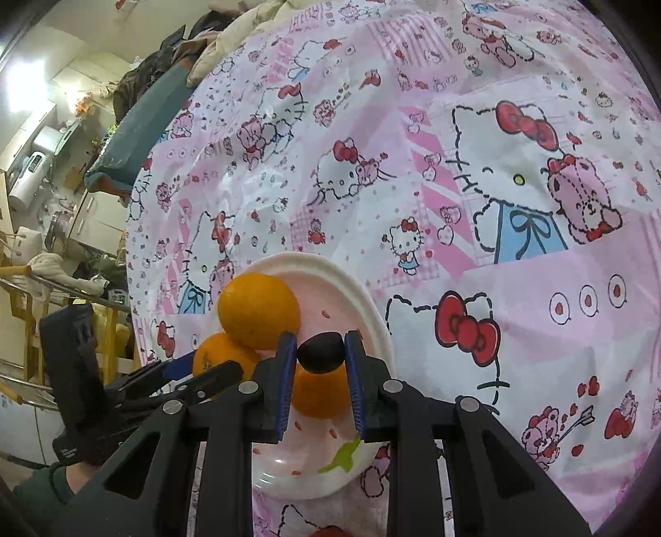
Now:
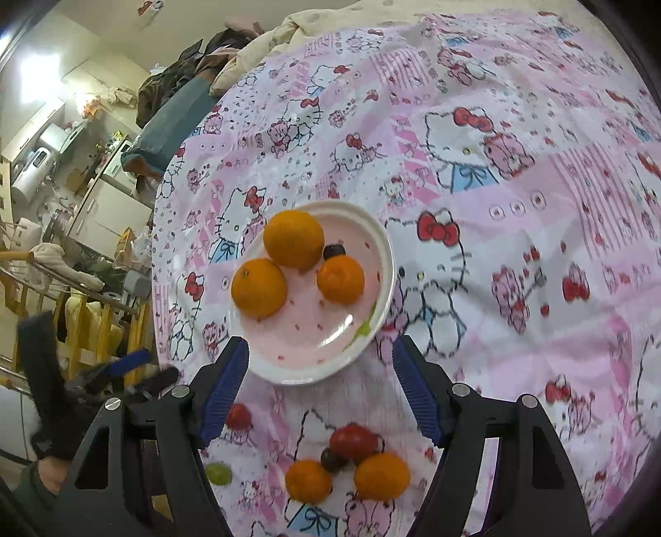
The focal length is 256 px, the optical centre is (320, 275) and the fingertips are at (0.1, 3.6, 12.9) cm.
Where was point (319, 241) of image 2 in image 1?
[290, 318]
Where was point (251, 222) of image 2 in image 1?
[218, 265]
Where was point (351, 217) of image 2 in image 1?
[337, 285]
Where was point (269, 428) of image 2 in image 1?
[252, 504]
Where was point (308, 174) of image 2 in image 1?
[282, 203]
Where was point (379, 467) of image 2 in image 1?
out of view
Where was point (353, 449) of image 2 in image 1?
out of view
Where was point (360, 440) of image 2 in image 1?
out of view
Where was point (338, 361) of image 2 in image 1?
[315, 485]
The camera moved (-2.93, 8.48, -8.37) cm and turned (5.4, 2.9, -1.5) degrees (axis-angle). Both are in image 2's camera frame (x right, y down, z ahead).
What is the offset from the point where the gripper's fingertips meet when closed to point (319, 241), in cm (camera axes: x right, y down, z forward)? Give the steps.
Same point in image 1: (290, 318)
Lens distortion: small
Corrected for the turn = (290, 318) rotated by (-5.4, -2.9, 1.5) degrees = (275, 343)
Shift in y = 343 - 241 = 102 px
Pixels from centre = 343 - 275 = 68 px
Depth = (focal length * move down - pixels from centre * move ahead) / shift = (256 * 8.48 - 68 * (-8.37)) / 102 = (2170.88 - (-569.16)) / 102 = 2740.04 / 102 = 26.9 cm
Right of the camera = (x - centre x) * depth / focal length = (319 - 320) * 26.9 / 256 = -0.1 cm
Down from the camera = (y - centre y) * depth / focal length = (241 - 275) * 26.9 / 256 = -3.6 cm
Offset = (right, down, depth) - fingertips = (-0.1, -3.6, 26.9) - (0.1, 3.6, 12.9) = (-0.2, -7.2, 14.0) cm
Between the fingers? no
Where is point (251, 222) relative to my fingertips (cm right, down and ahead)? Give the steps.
Same point in image 1: (218, 265)
Lens distortion: small
Corrected for the turn = (218, 265) rotated by (-5.4, -2.9, 1.5) degrees = (203, 286)
Shift in y = 286 - 222 = 64 px
Pixels from centre = 286 - 275 = 11 px
Depth = (focal length * move down - pixels from centre * move ahead) / shift = (256 * 8.48 - 11 * (-8.37)) / 64 = (2170.88 - (-92.07)) / 64 = 2262.95 / 64 = 35.4 cm
Right of the camera ~ -9.9 cm
Down from the camera ~ -7.5 cm
Offset = (right, down, depth) - fingertips = (-9.9, -7.5, 35.4) - (0.1, 3.6, 12.9) = (-10.0, -11.1, 22.5) cm
Between the fingers? no
